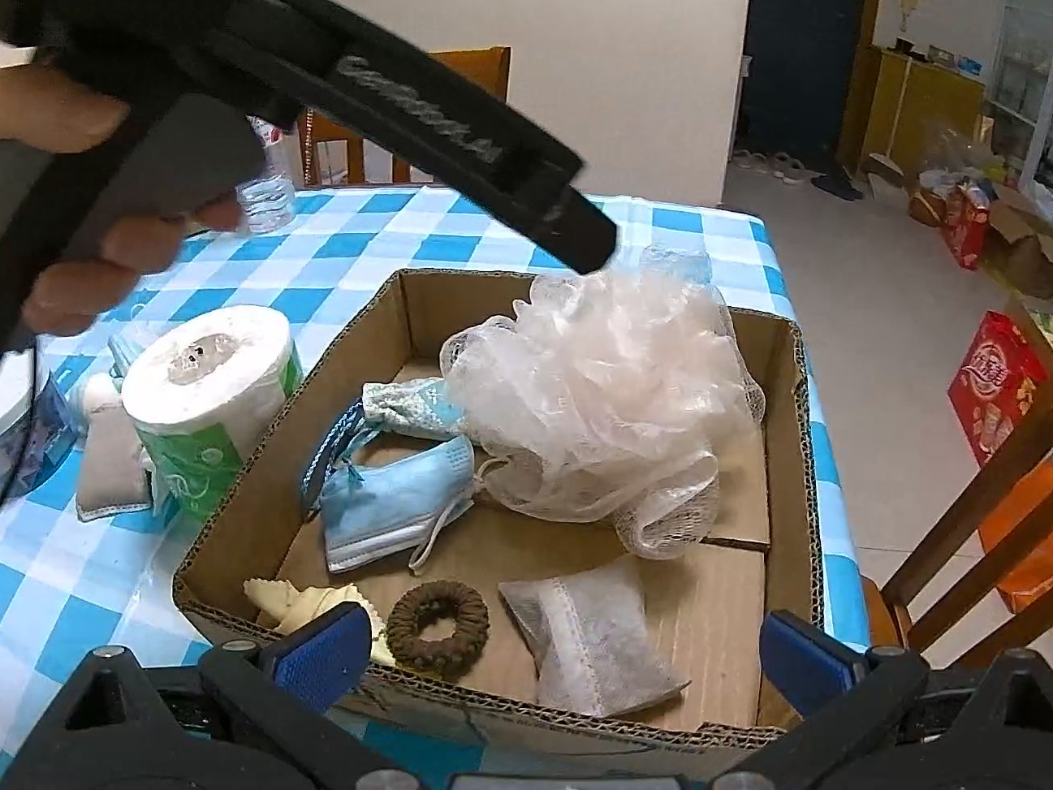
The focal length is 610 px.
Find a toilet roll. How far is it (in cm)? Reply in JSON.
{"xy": [203, 393], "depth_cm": 24.7}
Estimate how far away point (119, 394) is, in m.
0.35
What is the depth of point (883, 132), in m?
2.72
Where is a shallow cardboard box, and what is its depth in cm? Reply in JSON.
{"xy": [761, 558], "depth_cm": 29.1}
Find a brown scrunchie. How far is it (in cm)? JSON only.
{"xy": [433, 602], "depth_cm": 26.2}
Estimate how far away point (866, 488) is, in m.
1.35
